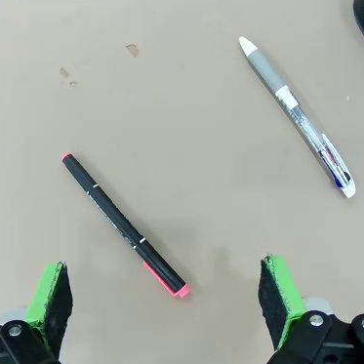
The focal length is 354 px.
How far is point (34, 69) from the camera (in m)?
0.277
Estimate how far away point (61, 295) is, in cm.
13.0
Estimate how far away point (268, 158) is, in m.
0.242
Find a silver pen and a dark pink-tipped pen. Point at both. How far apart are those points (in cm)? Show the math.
Silver pen: pixel (298, 118), depth ≈ 23.5 cm
Dark pink-tipped pen: pixel (123, 226), depth ≈ 24.2 cm
Gap in the image plane ≈ 14.5 cm
Depth gap = 24.2 − 23.5 = 0.7 cm
Distance = √(gap in the image plane² + depth gap²) = √(14.5² + 0.7²) = 14.5 cm
